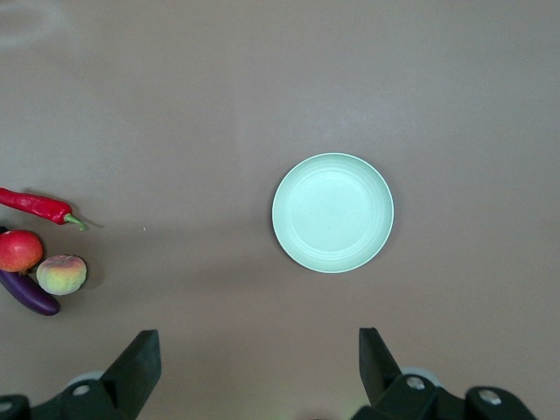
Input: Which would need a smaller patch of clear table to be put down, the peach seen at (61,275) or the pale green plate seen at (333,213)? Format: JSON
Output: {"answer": "the peach"}
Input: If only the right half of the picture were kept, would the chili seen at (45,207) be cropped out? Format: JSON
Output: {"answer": "yes"}
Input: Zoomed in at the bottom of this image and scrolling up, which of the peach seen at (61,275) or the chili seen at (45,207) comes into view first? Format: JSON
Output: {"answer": "the peach"}
